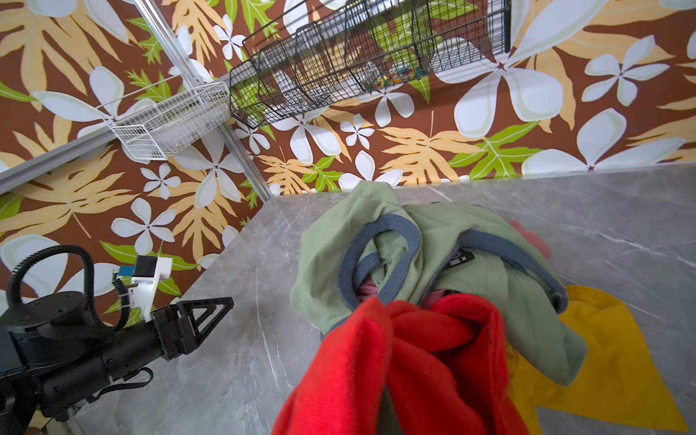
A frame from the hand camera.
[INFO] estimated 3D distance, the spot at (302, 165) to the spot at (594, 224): 0.734m
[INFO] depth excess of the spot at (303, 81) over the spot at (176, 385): 0.141m
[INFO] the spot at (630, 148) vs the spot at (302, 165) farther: The spot at (302, 165)
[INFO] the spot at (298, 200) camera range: 0.862m
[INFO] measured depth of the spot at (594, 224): 0.402m
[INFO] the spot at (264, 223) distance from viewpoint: 0.830m
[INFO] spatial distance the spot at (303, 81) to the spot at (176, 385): 0.683m
